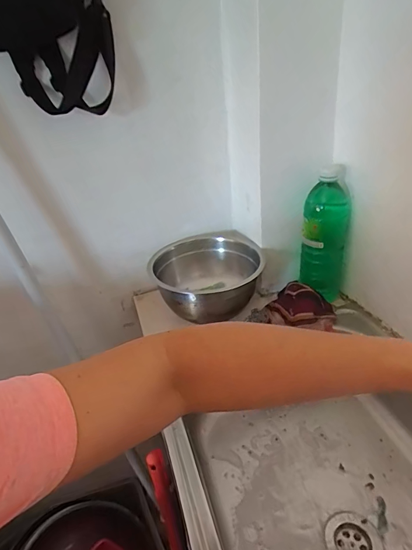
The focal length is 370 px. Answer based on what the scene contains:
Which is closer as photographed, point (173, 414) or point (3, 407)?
point (3, 407)

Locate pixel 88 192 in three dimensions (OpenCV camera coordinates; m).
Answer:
(-0.306, -0.214, 0.961)

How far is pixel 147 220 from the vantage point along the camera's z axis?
1061 mm

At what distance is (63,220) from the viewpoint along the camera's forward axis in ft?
2.40

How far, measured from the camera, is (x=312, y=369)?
0.29 metres

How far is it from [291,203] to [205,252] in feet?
0.69

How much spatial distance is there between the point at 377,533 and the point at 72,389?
1.542 feet

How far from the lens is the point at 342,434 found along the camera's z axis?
60.4cm

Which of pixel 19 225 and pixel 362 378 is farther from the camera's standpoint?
pixel 19 225

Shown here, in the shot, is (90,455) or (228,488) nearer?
(90,455)

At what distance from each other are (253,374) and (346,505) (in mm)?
360

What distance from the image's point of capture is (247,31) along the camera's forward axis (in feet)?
2.29

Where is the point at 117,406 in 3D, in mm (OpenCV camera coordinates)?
(-65, 95, 268)

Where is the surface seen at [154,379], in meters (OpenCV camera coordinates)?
(-0.041, 0.082, 0.290)

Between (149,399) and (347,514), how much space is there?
40.2 centimetres

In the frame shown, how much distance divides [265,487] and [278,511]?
0.04m

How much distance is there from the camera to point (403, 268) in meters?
0.57

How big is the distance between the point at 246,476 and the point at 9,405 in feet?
1.45

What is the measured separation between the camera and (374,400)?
2.123ft

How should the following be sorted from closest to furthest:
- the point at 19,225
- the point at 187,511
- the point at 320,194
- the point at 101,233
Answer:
1. the point at 187,511
2. the point at 320,194
3. the point at 19,225
4. the point at 101,233

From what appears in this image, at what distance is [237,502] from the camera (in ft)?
1.75

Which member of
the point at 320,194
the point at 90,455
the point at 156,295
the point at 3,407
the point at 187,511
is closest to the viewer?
the point at 3,407

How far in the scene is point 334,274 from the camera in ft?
2.31
